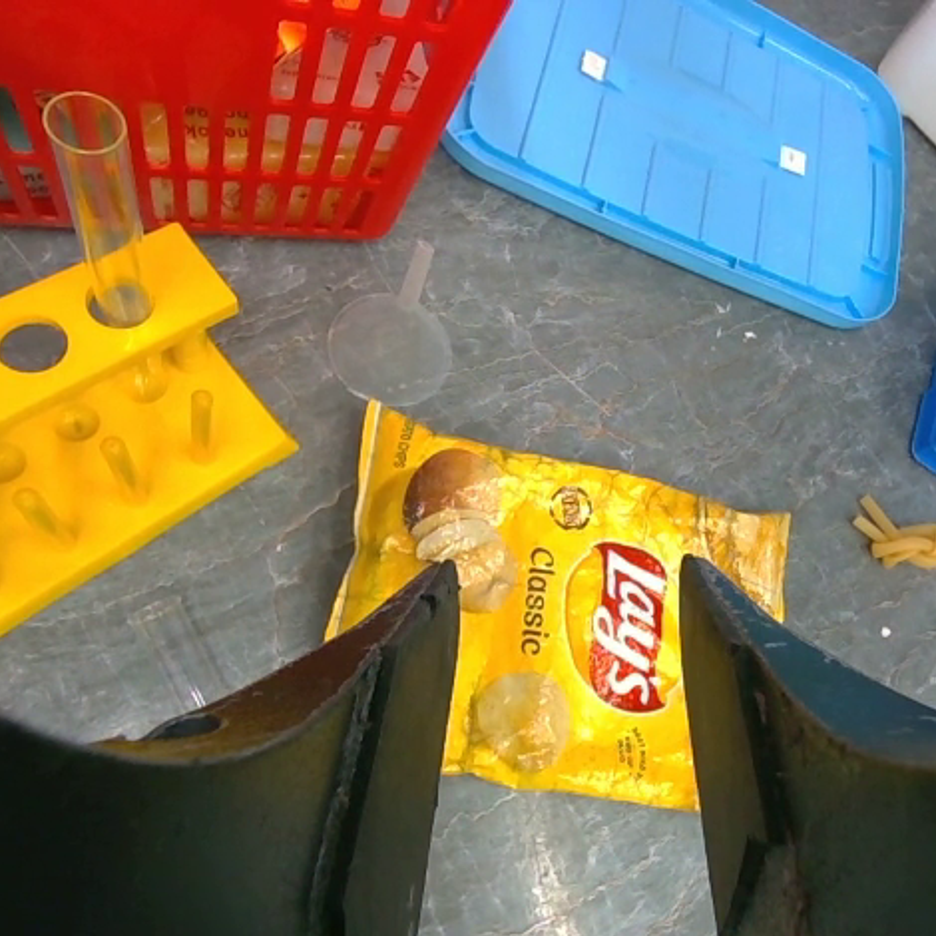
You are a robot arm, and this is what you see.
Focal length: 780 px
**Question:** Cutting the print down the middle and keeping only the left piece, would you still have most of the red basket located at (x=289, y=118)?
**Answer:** Yes

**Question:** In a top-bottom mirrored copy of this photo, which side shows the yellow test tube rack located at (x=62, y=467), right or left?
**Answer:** Left

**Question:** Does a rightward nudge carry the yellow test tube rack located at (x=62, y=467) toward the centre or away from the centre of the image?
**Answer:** Toward the centre

